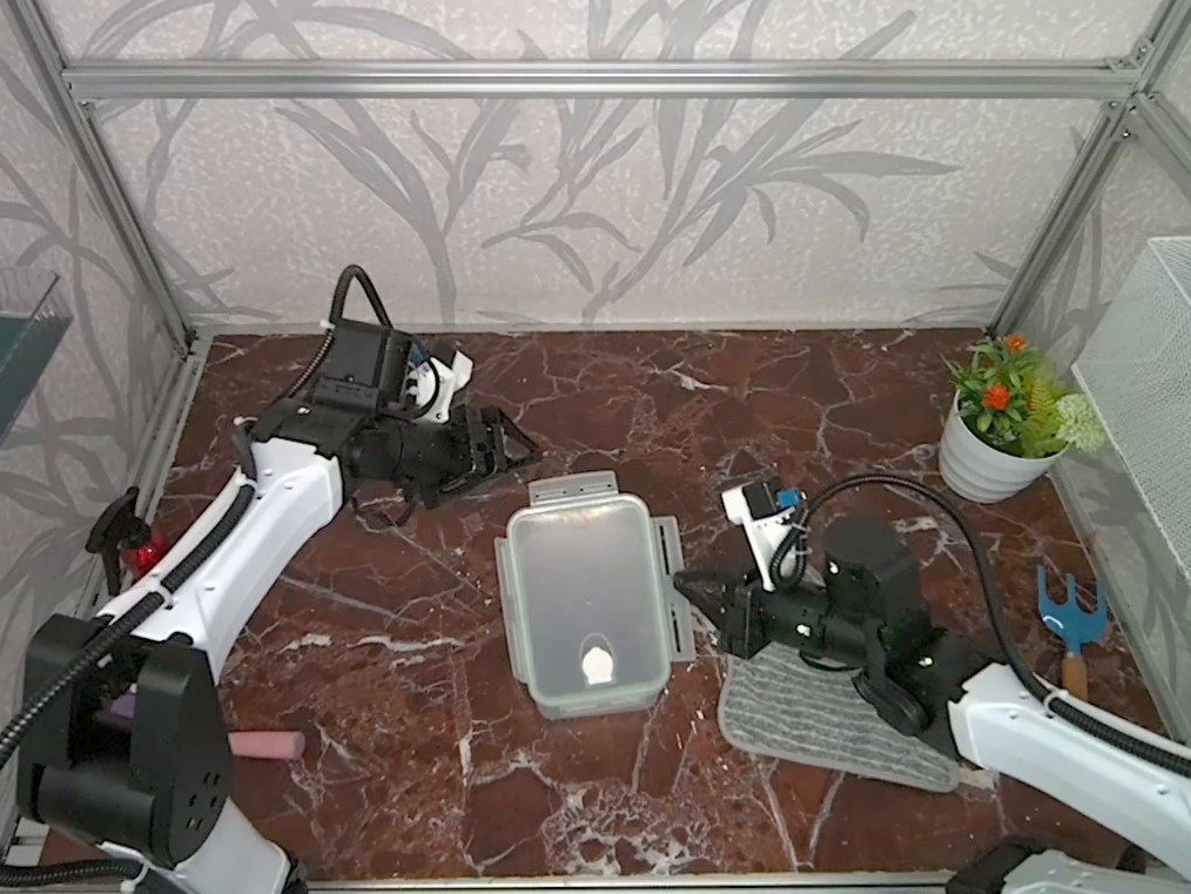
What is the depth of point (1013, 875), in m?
0.650
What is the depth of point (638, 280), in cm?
121.5
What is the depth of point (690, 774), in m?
0.845
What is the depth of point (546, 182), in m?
1.089
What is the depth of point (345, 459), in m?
0.611
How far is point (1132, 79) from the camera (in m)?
0.950
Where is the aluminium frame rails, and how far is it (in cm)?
(1129, 80), 95.2 cm
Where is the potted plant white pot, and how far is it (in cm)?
(971, 468), 99.0 cm
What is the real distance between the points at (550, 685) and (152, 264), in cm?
76.7
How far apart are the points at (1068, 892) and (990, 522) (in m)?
0.506
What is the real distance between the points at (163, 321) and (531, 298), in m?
0.521
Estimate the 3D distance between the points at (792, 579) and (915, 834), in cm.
30.1
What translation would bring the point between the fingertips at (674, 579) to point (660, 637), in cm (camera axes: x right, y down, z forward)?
-1.3, 5.6, 0.6
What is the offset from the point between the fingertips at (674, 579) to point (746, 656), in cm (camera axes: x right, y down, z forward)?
4.7, 4.6, -9.1
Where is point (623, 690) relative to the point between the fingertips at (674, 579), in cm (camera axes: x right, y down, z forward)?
-4.8, 10.8, 1.2
